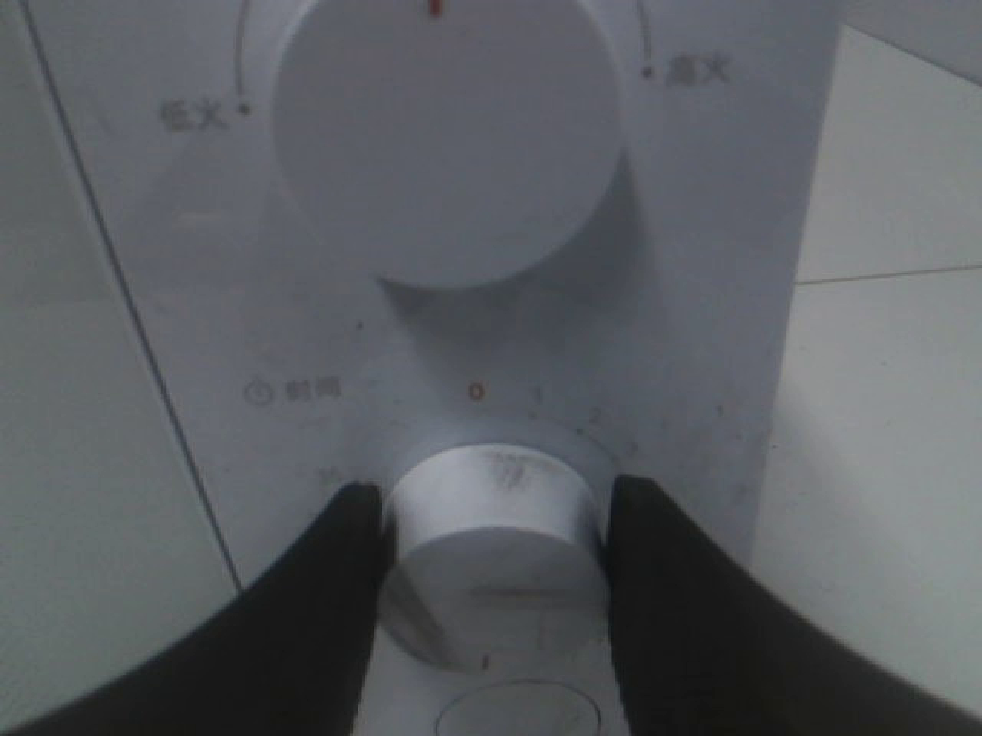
- offset from gripper axis to the larger power knob at (445, 132) (inches): 0.2 to the left, 2.5 up
